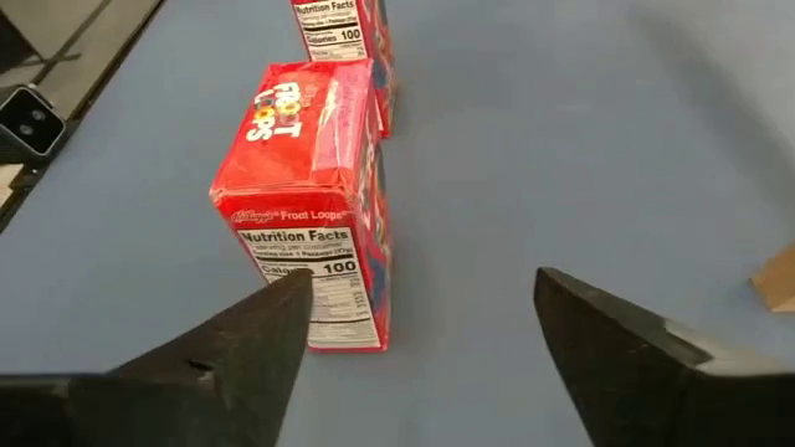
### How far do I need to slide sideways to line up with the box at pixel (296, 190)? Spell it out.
four centimetres to the left

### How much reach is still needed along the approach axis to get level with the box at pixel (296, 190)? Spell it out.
two centimetres

